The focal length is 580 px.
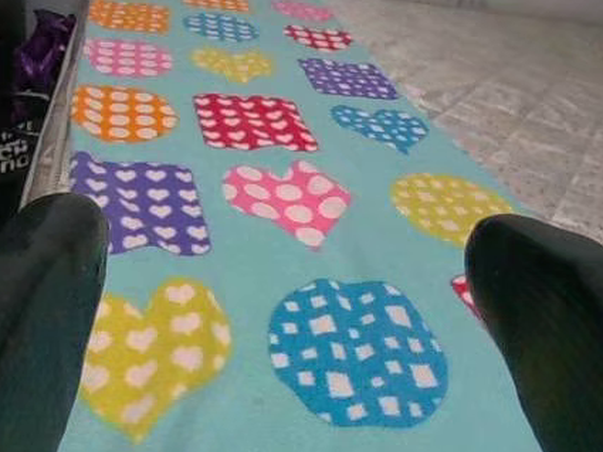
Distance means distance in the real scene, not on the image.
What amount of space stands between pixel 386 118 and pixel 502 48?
0.552m

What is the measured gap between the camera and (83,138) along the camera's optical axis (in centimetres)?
54.3

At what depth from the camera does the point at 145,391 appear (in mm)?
327

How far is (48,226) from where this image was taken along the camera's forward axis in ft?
0.266

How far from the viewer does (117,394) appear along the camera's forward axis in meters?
0.321

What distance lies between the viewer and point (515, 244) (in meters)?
0.092

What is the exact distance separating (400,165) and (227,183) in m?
0.210

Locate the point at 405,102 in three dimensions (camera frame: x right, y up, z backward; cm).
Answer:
(14.3, 17.2, -80.8)

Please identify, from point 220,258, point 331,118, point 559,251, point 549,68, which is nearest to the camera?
point 559,251

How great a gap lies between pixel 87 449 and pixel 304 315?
17.1 centimetres

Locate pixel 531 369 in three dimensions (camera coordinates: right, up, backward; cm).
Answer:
(3.2, -2.0, -8.5)

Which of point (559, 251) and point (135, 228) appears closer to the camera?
point (559, 251)

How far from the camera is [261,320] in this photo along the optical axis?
1.301 feet

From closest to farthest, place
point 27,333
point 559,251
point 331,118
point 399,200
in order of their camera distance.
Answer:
point 27,333
point 559,251
point 399,200
point 331,118

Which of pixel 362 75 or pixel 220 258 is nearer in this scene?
pixel 220 258

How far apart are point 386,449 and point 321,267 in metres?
0.161

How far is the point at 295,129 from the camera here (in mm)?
662

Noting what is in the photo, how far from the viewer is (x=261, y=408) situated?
13.31 inches

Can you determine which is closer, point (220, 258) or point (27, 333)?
point (27, 333)

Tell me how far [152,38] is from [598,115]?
0.696m

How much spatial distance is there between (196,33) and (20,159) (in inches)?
12.99

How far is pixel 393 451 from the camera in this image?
1.098 ft

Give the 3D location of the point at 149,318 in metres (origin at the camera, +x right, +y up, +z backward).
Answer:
(-0.099, -0.060, -0.373)
